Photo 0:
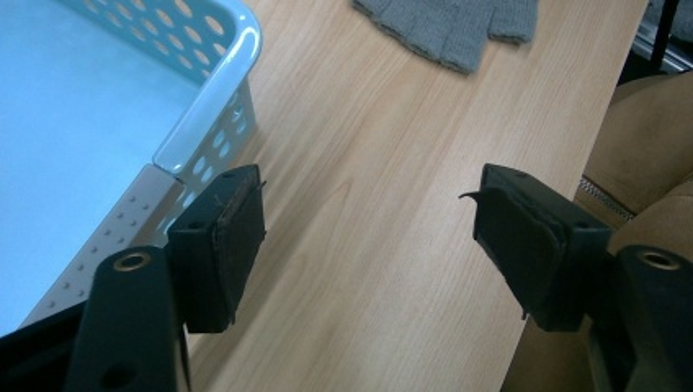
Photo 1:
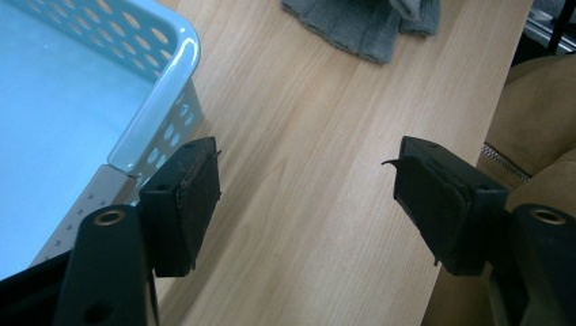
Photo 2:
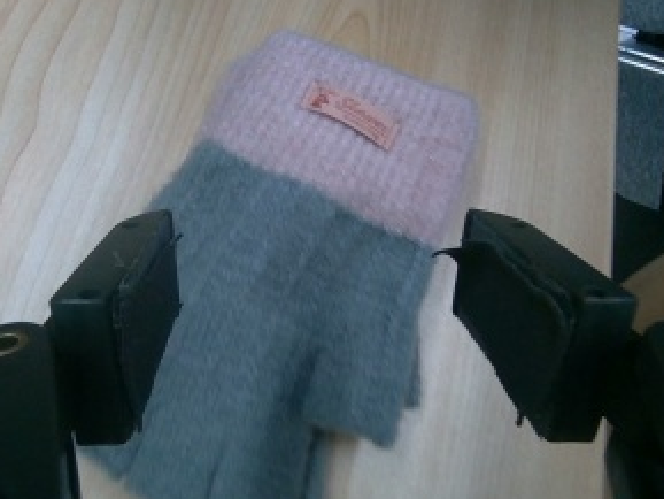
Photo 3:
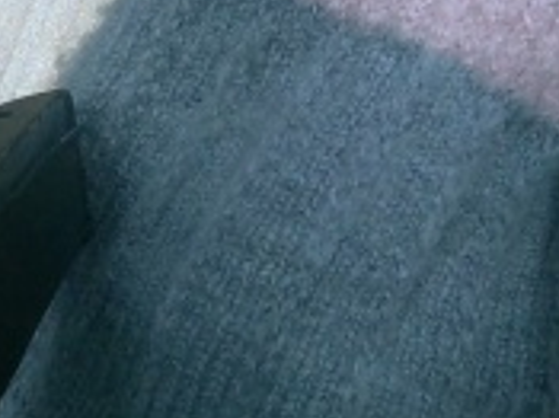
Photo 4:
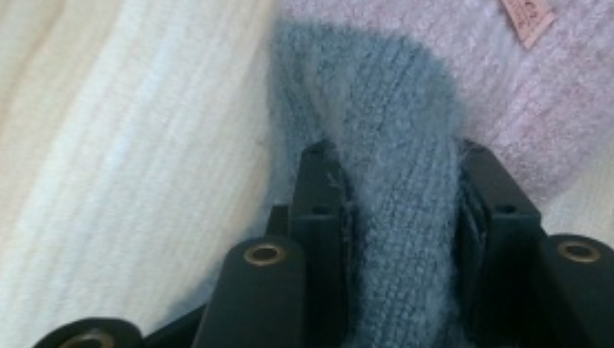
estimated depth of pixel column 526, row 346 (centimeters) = 7.3
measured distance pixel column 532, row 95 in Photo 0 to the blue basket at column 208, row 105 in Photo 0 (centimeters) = 20.6
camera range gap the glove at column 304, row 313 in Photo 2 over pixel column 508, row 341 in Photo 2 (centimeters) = 6.1
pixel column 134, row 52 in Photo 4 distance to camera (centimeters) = 14.1
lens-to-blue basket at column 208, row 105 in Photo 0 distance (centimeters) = 11.9
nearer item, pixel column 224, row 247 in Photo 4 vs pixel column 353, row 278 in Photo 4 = pixel column 353, row 278 in Photo 4
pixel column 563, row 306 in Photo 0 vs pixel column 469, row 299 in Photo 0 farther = pixel column 469, row 299 in Photo 0
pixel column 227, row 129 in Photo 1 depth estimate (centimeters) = 19.9
